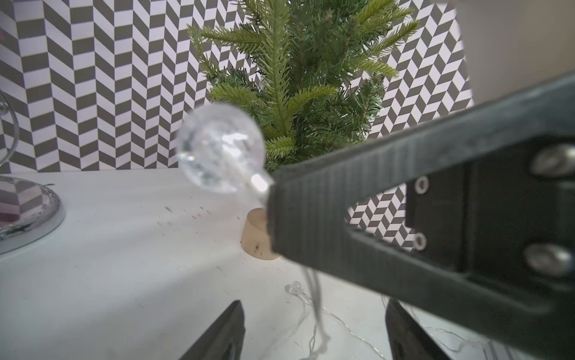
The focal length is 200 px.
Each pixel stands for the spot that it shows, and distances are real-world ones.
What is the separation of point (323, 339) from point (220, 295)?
0.14 metres

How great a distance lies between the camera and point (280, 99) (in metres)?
0.21

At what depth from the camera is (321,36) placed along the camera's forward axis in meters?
0.23

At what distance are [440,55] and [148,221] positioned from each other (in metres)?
0.64

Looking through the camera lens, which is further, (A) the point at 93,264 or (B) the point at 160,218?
(B) the point at 160,218

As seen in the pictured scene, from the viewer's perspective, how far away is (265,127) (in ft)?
0.73

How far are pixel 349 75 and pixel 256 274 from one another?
10.99 inches

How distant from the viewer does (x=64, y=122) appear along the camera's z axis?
339 millimetres

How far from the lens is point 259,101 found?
0.22m

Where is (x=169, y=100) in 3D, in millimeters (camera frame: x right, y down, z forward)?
(-276, -172, 446)

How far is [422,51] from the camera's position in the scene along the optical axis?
44.6 cm

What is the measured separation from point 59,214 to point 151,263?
0.442 ft

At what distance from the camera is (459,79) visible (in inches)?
17.00

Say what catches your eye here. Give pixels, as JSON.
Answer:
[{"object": "tree", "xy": [298, 78]}, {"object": "wire", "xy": [316, 296]}]

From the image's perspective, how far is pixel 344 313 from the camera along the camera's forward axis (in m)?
0.29

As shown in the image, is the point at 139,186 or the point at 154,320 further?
the point at 139,186

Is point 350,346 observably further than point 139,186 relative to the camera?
No

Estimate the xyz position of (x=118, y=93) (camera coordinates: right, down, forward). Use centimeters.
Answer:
(-32.8, -15.7, 37.7)
